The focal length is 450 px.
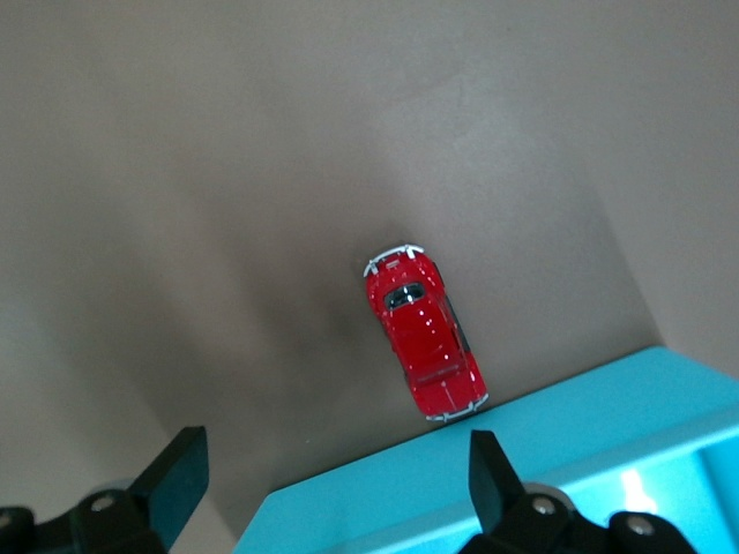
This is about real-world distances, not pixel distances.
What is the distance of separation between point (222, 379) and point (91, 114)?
0.622 feet

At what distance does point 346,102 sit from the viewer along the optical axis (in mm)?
265

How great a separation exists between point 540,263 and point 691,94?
0.12 meters

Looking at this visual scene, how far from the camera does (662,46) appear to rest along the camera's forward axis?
0.808 ft

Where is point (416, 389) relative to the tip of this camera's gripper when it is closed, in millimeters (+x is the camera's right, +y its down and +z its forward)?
(38, 8, 111)

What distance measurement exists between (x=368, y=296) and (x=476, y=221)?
0.08 metres

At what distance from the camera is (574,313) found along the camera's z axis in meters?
0.28

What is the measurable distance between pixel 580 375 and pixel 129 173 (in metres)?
0.32

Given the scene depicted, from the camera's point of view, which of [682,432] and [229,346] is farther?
[229,346]

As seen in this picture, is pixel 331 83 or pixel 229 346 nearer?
pixel 331 83

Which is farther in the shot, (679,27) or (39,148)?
(39,148)

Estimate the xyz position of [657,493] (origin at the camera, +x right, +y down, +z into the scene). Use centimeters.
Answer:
(19.4, 14.6, 30.1)

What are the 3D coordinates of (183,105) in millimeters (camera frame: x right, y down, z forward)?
(-116, -106, 272)

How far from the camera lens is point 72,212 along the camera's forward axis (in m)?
0.29

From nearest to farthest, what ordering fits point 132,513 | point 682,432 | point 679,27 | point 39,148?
point 132,513, point 682,432, point 679,27, point 39,148

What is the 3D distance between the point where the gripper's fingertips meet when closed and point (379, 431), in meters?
0.15

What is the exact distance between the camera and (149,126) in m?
0.28

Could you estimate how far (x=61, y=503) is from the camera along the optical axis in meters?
0.34

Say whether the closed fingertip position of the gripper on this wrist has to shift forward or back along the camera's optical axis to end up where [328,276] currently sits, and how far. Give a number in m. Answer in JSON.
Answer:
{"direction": "forward", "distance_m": 0.125}

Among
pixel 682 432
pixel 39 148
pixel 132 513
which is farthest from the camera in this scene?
pixel 39 148

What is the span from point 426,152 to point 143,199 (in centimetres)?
18.2

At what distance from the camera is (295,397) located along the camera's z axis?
30.9 centimetres

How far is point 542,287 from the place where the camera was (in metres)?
0.28

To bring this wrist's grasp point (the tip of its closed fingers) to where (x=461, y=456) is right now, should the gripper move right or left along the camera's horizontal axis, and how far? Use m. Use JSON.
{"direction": "right", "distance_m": 0.063}

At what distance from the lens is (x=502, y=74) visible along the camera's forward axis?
0.26 meters

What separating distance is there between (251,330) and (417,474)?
14.0 centimetres

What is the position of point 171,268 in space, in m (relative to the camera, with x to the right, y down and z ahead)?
(-0.133, -0.007, 0.295)
